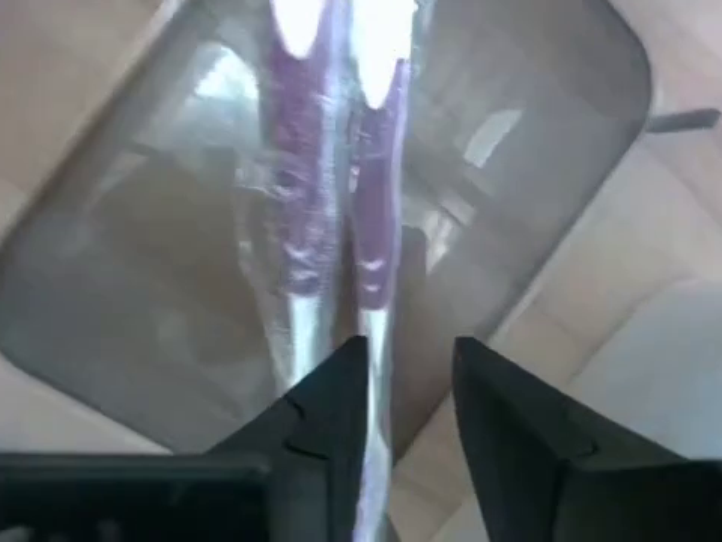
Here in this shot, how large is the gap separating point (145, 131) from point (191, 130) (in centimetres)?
1.1

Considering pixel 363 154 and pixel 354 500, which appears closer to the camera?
pixel 354 500

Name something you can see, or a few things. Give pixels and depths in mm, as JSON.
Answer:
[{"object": "grey bin", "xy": [81, 286], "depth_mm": 121}]

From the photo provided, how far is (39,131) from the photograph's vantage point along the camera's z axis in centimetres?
11.4

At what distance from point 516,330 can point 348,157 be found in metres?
0.075

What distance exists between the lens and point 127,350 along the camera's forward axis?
0.126 metres

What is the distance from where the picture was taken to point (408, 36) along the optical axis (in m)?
0.127

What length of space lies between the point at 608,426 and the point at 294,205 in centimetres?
8.6

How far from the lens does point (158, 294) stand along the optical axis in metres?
0.126

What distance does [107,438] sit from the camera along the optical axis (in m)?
0.129

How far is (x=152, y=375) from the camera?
0.423 ft

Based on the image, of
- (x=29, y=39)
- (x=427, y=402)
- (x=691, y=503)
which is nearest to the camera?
(x=691, y=503)

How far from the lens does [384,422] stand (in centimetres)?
14.5

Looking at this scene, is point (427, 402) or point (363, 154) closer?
point (363, 154)

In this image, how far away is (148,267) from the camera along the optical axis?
0.406 feet

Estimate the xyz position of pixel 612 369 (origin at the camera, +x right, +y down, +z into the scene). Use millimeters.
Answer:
(79, 31, 151)

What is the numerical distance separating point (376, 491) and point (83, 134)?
0.125 m

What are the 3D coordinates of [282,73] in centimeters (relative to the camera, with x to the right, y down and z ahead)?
(-1.9, -4.8, 11.9)
